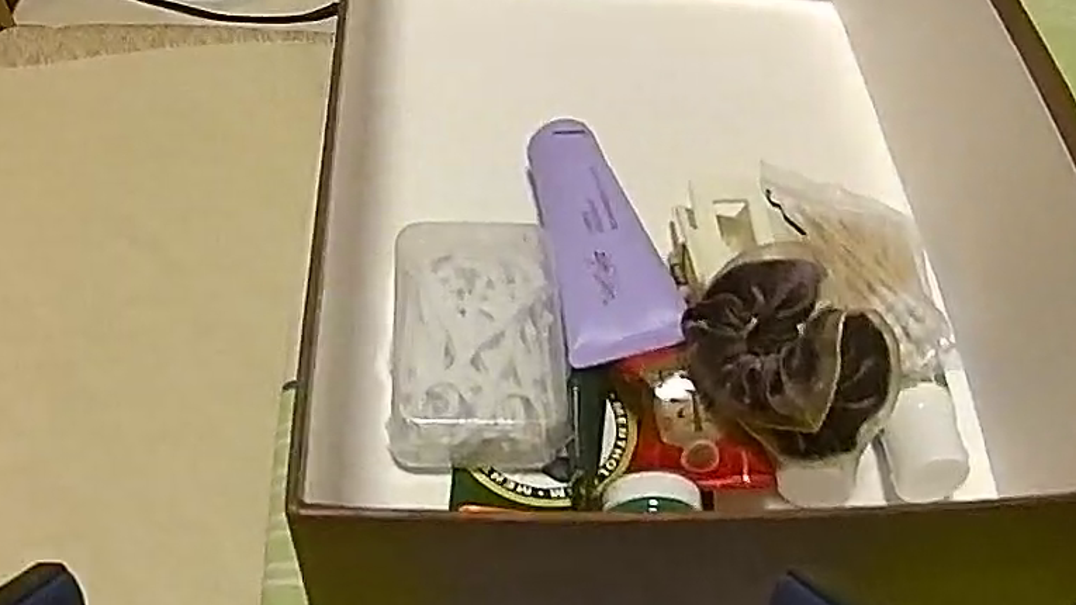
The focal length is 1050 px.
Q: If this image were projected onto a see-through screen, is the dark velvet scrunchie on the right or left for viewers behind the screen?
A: left
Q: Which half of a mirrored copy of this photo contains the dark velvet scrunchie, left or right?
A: left
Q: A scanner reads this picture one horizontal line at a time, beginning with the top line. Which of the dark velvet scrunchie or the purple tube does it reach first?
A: the purple tube
